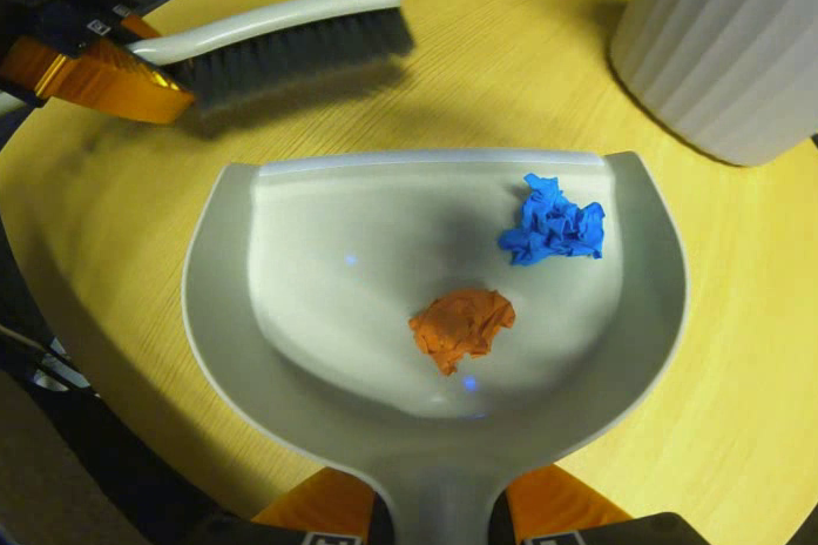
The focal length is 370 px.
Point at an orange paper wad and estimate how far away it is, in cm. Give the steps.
Location: (461, 325)
Opposite edges: (421, 349), (507, 300)
Apparent span = sqrt((507 - 421)^2 + (349 - 300)^2) = 99 px
Real span ≈ 4.7 cm
Depth = focal length * real span / apparent span = 370 * 4.7 / 99 = 17.6 cm
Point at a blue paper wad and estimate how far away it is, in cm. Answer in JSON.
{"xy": [553, 222], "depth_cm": 17.1}
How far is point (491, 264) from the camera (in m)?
0.178
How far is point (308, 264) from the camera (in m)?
0.180
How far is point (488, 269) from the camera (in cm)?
17.8
